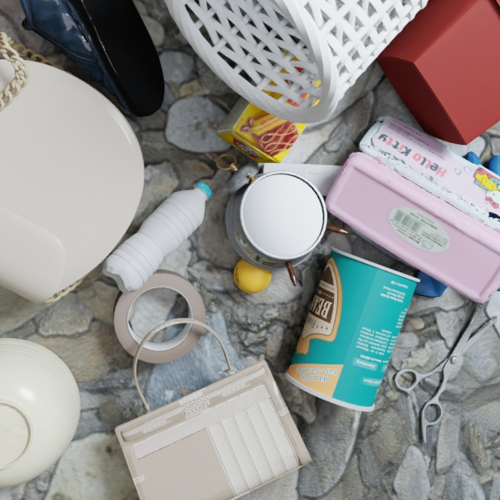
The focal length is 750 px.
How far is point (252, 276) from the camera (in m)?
0.779
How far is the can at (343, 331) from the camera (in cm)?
79.6
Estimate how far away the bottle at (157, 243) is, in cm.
76.3
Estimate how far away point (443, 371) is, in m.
0.867
